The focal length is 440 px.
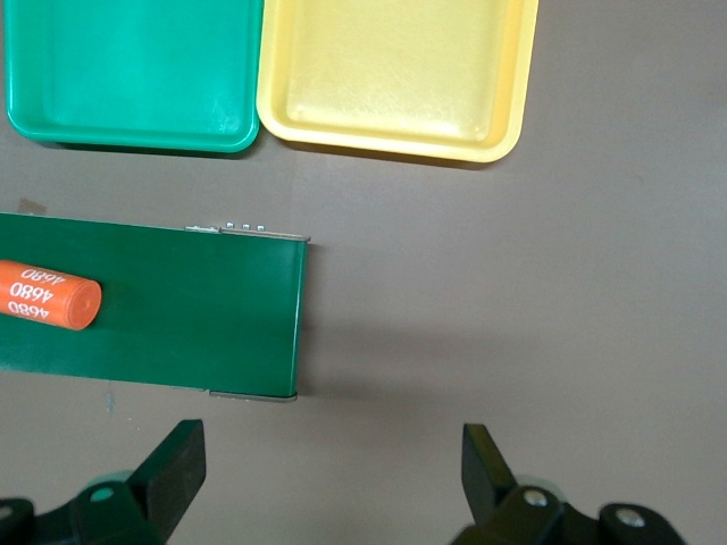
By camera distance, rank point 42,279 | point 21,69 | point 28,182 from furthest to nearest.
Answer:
1. point 28,182
2. point 21,69
3. point 42,279

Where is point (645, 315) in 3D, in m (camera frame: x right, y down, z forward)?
(0.308, 0.045, 0.480)

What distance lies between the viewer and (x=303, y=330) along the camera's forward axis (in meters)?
0.48

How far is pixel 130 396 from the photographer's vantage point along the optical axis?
48.7cm

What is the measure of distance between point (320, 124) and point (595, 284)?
0.34 meters

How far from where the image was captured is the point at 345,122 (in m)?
0.46

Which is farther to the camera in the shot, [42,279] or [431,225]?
[431,225]

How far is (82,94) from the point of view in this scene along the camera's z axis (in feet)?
1.50

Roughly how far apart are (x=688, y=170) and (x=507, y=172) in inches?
7.71

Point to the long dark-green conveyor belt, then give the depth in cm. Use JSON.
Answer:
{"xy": [172, 308], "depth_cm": 41.1}

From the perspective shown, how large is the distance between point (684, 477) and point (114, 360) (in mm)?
625

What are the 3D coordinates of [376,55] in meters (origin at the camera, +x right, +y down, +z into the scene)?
(0.011, -0.229, 0.456)

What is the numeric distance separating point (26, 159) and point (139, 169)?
0.12m

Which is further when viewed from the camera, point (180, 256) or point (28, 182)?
point (28, 182)

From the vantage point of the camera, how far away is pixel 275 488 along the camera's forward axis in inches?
19.57

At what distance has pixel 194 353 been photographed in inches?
16.32

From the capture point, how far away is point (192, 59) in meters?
0.46

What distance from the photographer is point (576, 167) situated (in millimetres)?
465
